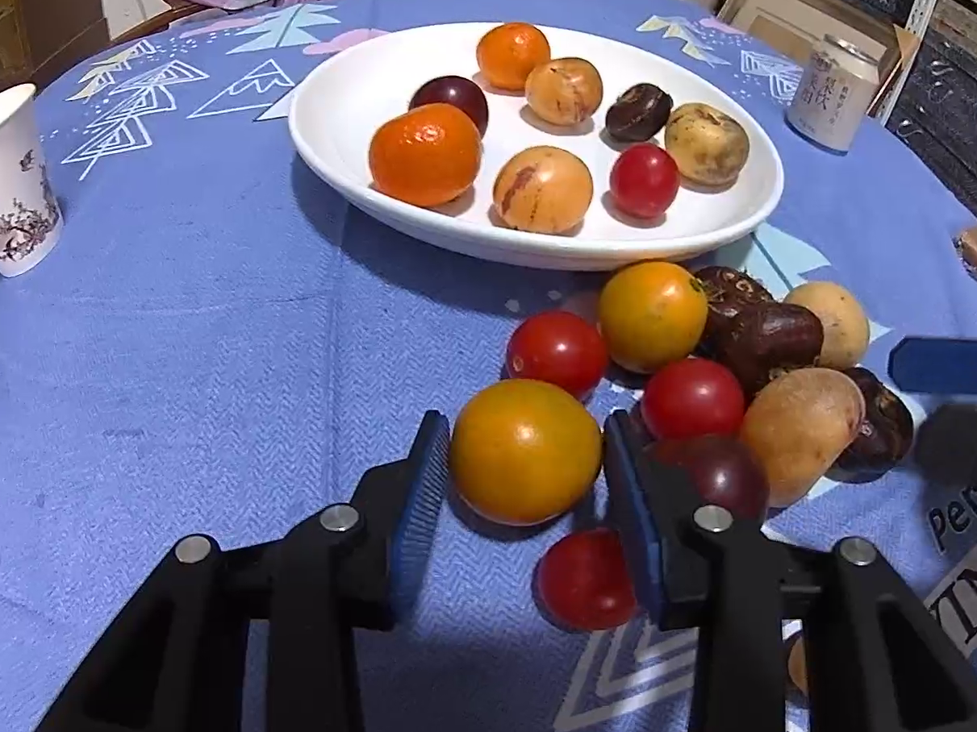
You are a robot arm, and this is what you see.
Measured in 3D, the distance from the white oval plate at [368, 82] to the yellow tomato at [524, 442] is 24 cm.
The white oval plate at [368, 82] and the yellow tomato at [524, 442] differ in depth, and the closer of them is the yellow tomato.
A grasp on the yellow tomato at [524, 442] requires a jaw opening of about 4 cm.
